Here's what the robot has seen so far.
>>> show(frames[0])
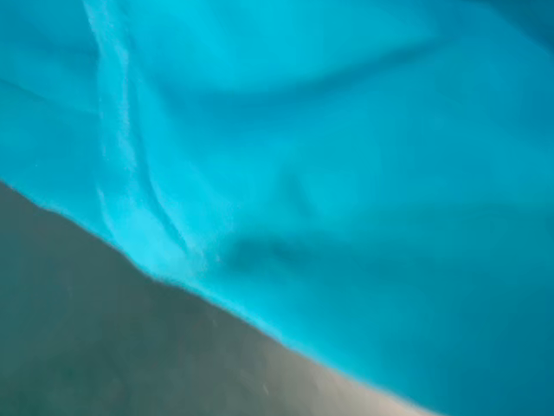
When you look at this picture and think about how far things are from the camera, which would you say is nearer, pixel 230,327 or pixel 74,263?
Pixel 230,327
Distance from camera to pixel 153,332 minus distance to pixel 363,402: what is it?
0.035 meters
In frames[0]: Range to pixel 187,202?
0.101 meters
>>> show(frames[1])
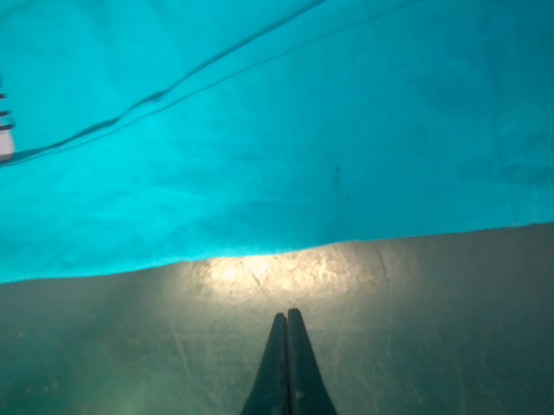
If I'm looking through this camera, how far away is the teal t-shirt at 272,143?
0.118 meters
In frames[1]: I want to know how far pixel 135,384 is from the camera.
0.185 meters
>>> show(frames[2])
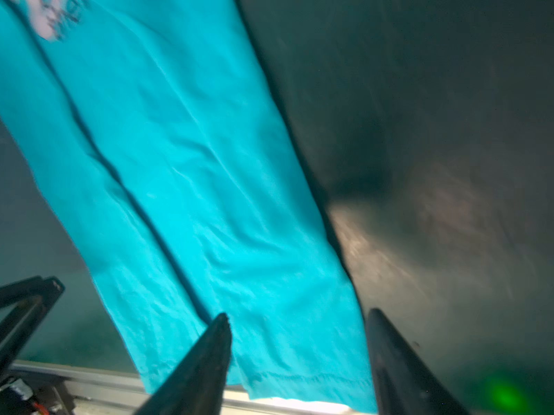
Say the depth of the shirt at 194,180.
0.161 meters
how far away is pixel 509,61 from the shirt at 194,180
0.172 meters
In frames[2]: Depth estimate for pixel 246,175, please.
0.144 meters
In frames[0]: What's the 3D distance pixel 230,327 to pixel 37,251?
0.079 meters
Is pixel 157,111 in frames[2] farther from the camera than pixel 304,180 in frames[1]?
Yes
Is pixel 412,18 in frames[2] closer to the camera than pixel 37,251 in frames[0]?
Yes
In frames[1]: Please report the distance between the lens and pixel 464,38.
0.095 meters
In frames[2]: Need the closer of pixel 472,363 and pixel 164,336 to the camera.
Pixel 472,363
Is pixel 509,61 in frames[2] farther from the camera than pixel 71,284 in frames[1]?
No
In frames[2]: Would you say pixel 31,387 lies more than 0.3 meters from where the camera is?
Yes
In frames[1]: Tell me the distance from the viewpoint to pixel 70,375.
0.194 meters
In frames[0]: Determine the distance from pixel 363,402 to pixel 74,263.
0.099 meters
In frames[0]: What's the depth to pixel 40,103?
0.146 meters
